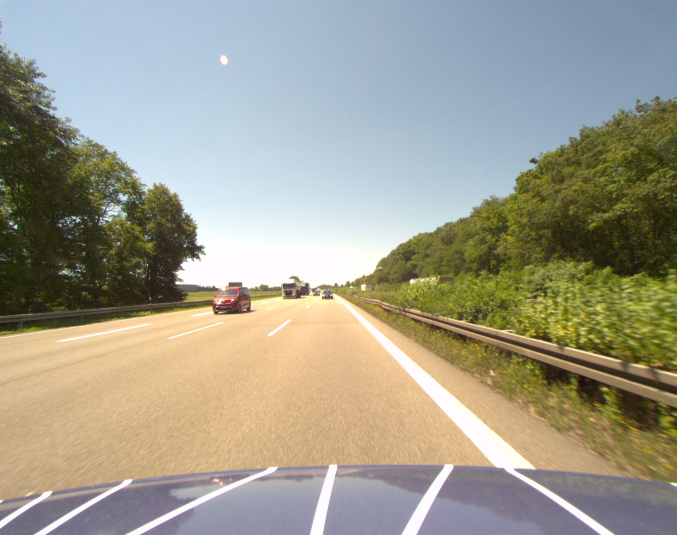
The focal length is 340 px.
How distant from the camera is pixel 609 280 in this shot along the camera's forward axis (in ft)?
112

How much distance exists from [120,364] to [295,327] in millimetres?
7593

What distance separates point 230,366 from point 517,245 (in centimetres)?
5903

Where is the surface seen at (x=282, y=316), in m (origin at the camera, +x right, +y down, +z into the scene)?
(-3.46, 3.12, 21.04)

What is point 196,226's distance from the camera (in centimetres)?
4717

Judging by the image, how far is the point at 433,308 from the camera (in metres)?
10.5

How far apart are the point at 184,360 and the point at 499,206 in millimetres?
79810

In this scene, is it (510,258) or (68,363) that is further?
(510,258)

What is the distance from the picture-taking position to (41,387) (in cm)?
614

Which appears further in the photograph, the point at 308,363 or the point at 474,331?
the point at 474,331

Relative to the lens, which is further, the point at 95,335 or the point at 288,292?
the point at 288,292

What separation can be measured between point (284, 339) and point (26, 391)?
6.70 metres

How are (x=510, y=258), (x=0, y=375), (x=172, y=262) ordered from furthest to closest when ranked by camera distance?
1. (x=510, y=258)
2. (x=172, y=262)
3. (x=0, y=375)

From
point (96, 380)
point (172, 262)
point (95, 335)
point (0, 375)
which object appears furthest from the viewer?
point (172, 262)

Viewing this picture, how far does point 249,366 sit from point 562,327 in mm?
5891

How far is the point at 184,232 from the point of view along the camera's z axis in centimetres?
4510

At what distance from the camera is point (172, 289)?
1754 inches

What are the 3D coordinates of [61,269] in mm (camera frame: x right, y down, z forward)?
(-21245, 257, 25941)

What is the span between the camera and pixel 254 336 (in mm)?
12556

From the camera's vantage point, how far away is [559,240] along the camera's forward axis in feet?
177

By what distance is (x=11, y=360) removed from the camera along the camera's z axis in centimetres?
886

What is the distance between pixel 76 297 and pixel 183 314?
1037cm

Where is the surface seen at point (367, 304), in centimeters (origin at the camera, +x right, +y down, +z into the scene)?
(249, 334, 2964)
